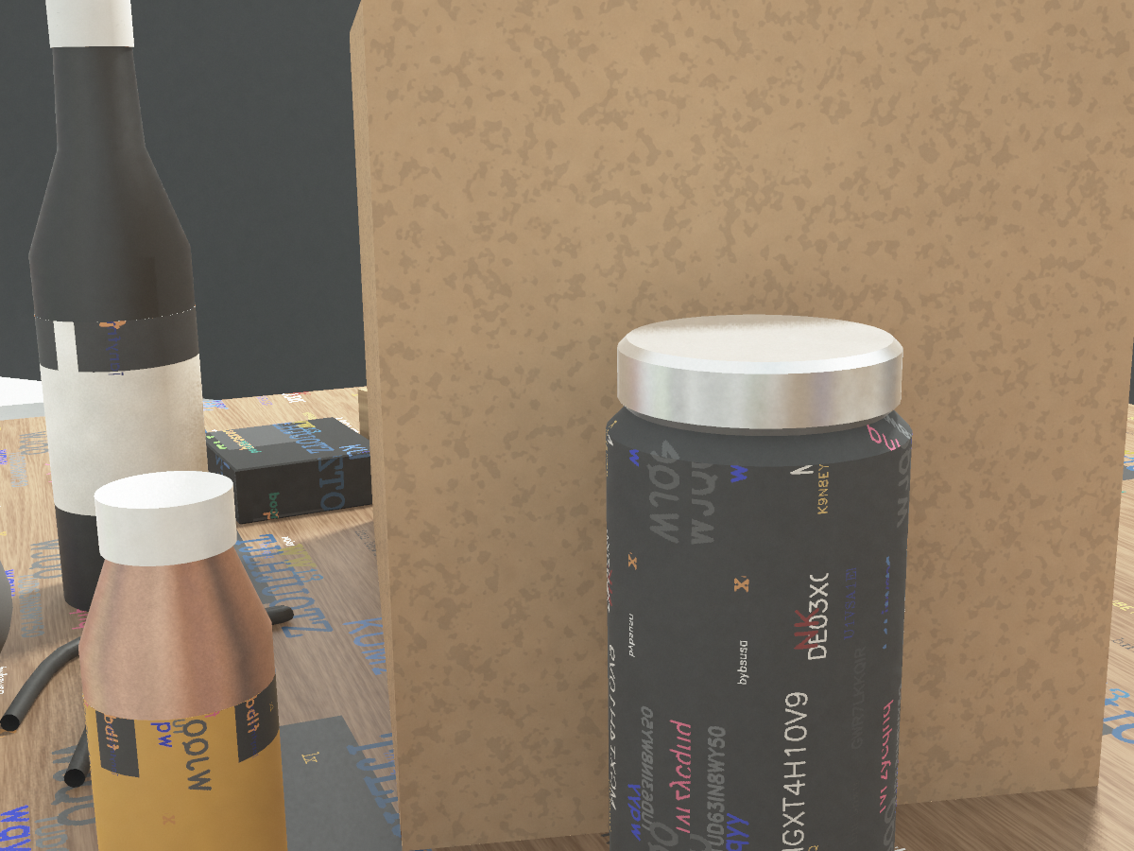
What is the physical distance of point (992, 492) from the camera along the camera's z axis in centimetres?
39.0

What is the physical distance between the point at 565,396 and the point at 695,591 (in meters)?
0.086

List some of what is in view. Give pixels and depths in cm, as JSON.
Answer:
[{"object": "jar", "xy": [756, 585], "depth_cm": 29.0}]

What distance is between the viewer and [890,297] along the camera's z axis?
0.372 meters

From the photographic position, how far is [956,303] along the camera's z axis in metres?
0.375

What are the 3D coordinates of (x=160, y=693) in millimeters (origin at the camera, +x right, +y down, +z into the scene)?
(-88, 58, 311)

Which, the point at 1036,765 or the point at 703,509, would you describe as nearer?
the point at 703,509

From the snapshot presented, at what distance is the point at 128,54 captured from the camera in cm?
53.8

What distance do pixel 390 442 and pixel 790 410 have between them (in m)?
0.117

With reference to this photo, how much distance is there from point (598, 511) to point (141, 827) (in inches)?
5.26

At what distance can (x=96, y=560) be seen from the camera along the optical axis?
557 mm

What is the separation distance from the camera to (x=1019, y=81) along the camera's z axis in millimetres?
364

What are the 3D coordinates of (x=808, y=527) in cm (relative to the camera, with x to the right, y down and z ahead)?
(4.8, 2.0, 28.7)

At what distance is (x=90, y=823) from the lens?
40.5 centimetres

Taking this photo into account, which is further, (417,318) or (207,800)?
(417,318)

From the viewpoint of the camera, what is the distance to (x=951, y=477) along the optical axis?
1.269ft

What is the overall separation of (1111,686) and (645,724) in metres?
0.241

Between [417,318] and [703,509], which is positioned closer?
[703,509]
